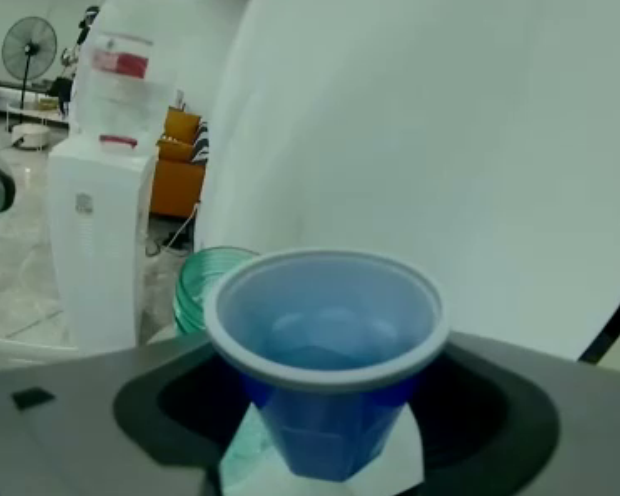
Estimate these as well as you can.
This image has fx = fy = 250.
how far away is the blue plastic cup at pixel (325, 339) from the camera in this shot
11.2cm
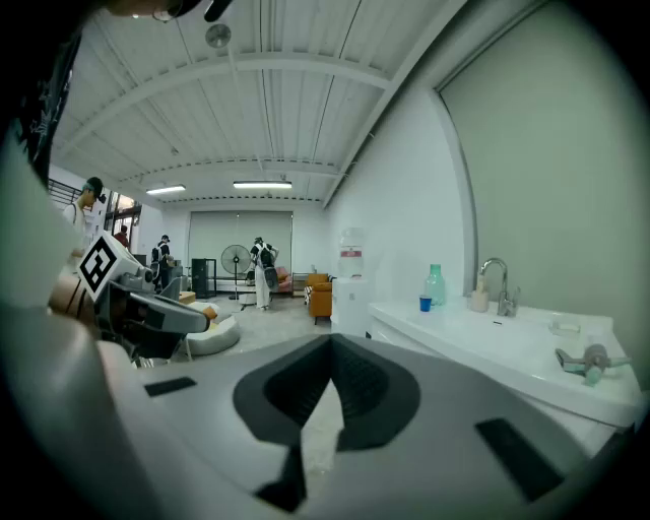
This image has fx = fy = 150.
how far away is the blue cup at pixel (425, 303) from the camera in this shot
69.8cm
